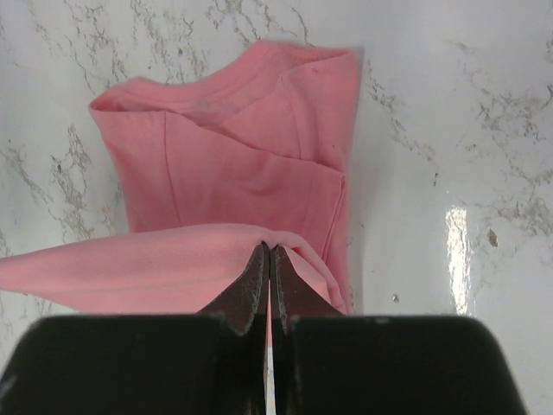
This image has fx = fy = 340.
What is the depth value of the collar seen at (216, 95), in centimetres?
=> The depth is 29.0 cm.
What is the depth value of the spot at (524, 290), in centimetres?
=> The depth is 22.7 cm.
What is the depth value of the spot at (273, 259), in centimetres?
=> The depth is 12.7 cm.
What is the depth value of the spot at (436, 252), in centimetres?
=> The depth is 24.4 cm.
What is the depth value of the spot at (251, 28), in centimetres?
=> The depth is 26.9 cm.
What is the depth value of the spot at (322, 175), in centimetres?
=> The depth is 25.5 cm.
